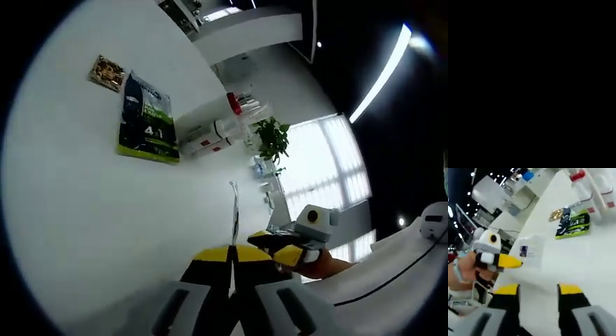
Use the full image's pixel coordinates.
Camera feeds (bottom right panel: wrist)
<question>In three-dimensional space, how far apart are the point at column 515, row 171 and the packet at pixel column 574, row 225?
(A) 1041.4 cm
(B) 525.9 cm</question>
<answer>(B)</answer>
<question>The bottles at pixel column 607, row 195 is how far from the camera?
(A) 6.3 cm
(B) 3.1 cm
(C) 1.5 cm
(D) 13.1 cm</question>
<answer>(D)</answer>
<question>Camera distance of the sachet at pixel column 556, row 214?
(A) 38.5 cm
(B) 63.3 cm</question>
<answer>(A)</answer>
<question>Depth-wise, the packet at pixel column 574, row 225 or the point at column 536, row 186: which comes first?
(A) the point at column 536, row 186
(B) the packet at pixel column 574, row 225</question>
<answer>(B)</answer>
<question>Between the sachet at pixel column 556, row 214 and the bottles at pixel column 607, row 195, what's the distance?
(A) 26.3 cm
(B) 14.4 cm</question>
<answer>(A)</answer>
